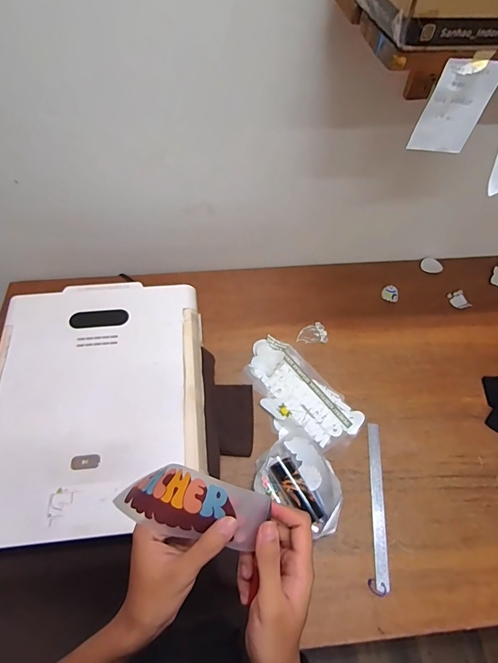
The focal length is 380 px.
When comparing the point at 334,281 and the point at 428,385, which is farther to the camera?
the point at 334,281

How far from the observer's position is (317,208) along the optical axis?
3.460 feet

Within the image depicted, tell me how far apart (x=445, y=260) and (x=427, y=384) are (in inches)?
18.12

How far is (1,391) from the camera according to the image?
2.284 feet

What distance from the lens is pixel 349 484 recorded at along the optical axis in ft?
2.687

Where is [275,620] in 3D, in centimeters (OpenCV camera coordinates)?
(2.1, 23.0, 29.1)

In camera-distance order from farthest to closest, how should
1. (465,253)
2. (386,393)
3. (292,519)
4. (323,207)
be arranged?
(465,253) > (323,207) > (386,393) > (292,519)

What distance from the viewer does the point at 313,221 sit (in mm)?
1080

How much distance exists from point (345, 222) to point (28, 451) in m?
0.927

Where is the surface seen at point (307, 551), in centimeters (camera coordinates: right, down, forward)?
(5.0, 19.1, 32.0)

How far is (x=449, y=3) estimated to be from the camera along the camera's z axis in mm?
404

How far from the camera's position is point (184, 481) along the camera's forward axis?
0.335m

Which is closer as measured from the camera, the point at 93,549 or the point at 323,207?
the point at 93,549

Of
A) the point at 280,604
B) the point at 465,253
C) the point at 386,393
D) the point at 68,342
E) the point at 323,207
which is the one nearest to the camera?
the point at 280,604

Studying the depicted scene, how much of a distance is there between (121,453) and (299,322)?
1.929 ft

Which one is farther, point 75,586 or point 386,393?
point 386,393

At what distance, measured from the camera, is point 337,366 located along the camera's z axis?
0.975 m

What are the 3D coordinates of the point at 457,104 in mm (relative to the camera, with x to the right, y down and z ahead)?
(261, -284, 492)

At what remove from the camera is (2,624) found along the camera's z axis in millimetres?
602

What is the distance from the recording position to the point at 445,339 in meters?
1.022

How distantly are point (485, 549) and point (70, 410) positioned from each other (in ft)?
2.837

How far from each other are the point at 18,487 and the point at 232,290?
2.320 feet

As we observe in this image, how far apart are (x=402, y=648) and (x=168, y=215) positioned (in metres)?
1.632
